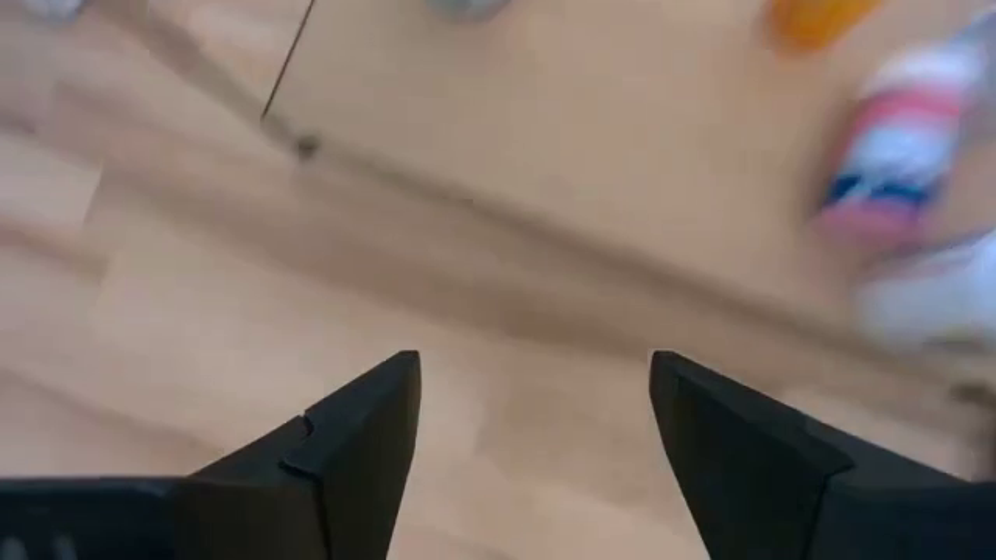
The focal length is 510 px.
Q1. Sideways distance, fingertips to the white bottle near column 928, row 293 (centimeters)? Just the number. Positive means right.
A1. +16.4

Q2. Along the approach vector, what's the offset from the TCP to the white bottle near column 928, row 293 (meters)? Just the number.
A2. 0.092

